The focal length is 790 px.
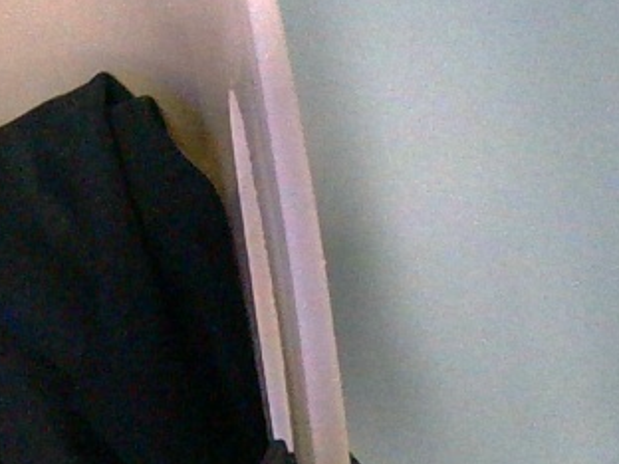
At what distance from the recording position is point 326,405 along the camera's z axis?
0.080 meters

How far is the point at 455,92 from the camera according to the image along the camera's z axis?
1.099 feet

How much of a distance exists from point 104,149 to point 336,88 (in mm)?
126

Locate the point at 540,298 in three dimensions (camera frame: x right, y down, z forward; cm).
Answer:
(9.2, 2.7, 32.7)

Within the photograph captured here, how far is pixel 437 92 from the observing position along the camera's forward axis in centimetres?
33.4

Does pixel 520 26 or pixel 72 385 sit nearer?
pixel 72 385

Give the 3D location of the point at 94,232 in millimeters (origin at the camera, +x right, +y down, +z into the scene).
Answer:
(-64, 0, 231)

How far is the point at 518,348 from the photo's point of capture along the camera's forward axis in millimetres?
325

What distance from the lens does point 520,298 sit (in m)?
0.327

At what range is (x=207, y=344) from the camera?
227 mm

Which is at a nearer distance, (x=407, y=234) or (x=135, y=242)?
(x=135, y=242)

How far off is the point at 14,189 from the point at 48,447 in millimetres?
80

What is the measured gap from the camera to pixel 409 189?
0.329m

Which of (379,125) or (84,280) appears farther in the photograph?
(379,125)

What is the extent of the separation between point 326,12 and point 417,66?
0.143 ft

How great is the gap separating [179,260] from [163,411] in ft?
0.144

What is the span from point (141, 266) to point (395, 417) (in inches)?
5.48

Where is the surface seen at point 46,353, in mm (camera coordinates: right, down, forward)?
(-78, 36, 227)

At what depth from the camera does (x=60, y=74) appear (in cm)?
25.1

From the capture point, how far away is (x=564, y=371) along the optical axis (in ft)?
1.065

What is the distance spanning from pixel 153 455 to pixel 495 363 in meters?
0.158
